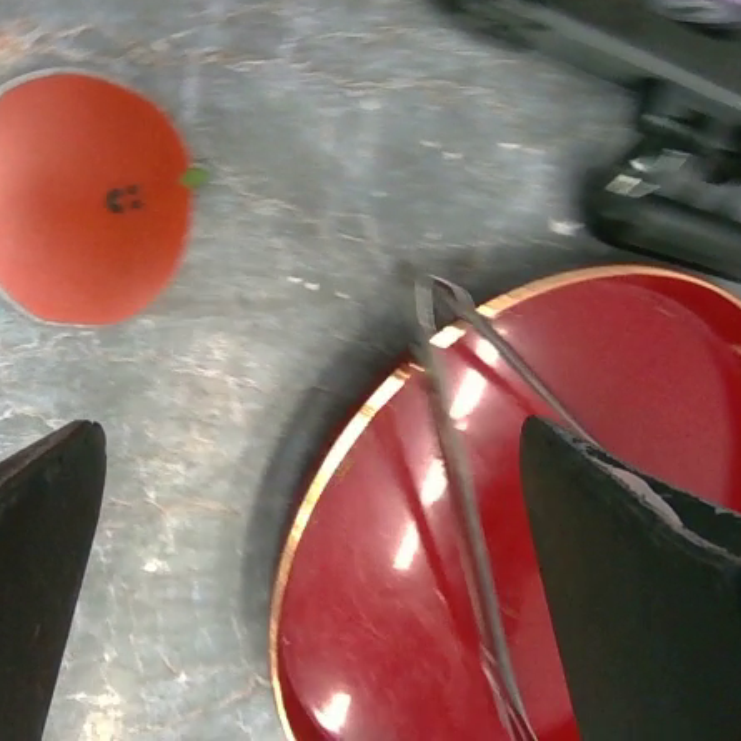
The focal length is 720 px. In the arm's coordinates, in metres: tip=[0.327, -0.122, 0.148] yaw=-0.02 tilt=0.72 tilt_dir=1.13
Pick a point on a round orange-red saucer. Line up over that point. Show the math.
Round orange-red saucer: pixel (656, 357)
Spot straight below the gripper: (191, 314)
Gap right in the image ≈ 0.225 m
Gap up in the image ≈ -0.038 m
Image right, in the arm's axes = (cos(yaw), sin(yaw)) = (cos(-0.02), sin(-0.02)) = (1.000, -0.020)
Image up, in the arm's axes = (-sin(yaw), cos(yaw)) = (0.020, 1.000)
Move = gap right × image right + gap up × image up = 0.225 × (1.000, -0.020) + (-0.038) × (0.020, 1.000) = (0.224, -0.042) m
Goal = tip + move = (0.327, -0.122) + (0.224, -0.042) = (0.551, -0.164) m
Distance to move = √(0.224² + (-0.042)²) = 0.228 m
Lined up already (within 0.02 m)? 0.228 ≥ 0.02, so no
